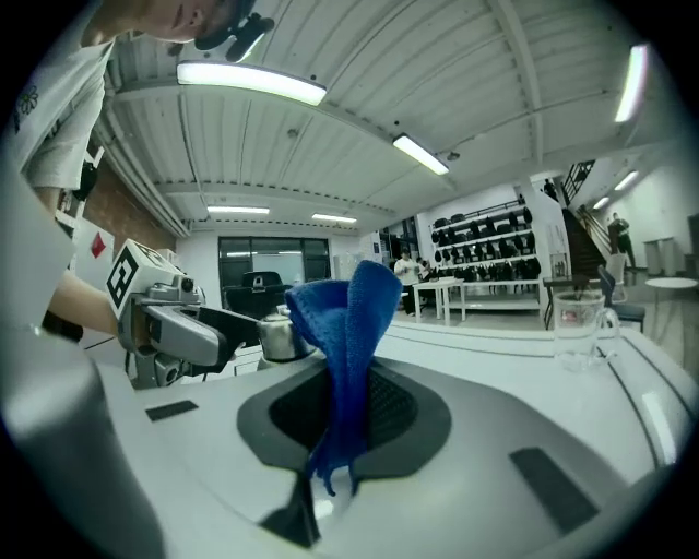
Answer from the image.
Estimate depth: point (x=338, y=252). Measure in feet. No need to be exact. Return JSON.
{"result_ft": 16}
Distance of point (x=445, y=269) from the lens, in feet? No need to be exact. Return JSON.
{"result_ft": 10}
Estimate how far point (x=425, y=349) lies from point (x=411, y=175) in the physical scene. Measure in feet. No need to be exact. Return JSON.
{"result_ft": 11}
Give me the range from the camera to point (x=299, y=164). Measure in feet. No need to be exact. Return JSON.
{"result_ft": 7}
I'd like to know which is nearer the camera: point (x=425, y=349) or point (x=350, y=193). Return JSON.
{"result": "point (x=425, y=349)"}
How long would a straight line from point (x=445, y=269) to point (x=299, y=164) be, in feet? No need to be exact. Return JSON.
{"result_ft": 11}
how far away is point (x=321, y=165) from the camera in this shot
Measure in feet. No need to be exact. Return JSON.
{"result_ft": 8}
